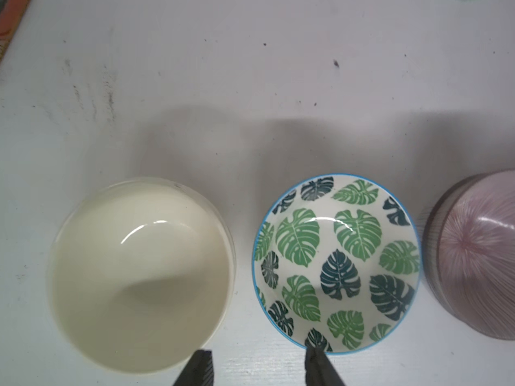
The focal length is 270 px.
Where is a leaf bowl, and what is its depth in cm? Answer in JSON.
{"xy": [336, 261], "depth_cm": 23.9}
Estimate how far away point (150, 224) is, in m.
0.221
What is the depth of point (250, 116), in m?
0.258
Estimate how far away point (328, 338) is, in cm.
20.1
